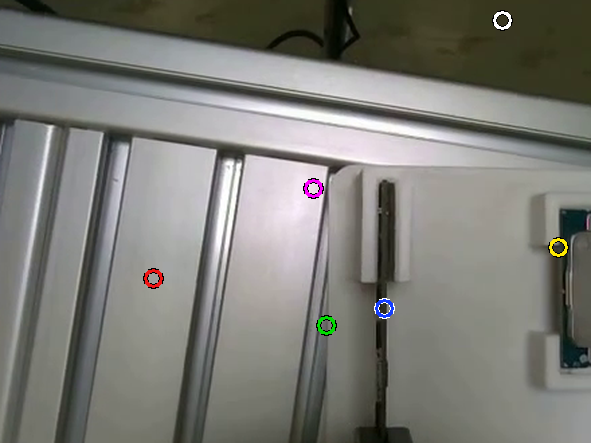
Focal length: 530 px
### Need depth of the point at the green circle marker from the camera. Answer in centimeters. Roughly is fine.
18

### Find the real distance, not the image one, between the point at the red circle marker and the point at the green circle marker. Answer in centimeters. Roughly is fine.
6

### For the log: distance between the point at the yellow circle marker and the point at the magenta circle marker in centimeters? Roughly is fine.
9

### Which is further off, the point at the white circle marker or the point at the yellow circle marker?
point at the white circle marker

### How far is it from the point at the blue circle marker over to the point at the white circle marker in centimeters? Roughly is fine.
110

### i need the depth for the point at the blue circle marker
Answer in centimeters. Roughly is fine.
17

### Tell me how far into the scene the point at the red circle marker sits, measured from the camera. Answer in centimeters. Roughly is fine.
19

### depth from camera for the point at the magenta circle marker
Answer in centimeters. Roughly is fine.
19

